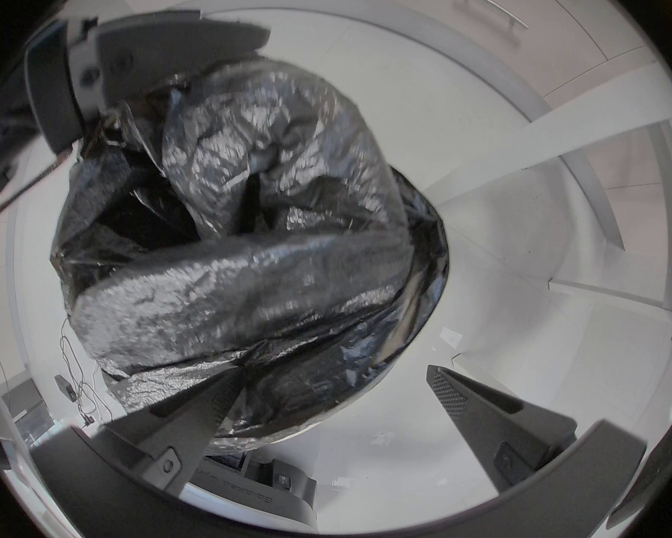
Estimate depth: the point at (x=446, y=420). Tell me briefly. Close to 376 millimetres.
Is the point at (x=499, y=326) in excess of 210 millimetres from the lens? yes
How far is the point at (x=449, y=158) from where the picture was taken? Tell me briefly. I'd say 323 millimetres.
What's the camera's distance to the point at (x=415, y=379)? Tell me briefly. The depth is 354 millimetres.
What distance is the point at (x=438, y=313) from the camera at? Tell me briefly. It's about 343 millimetres away.
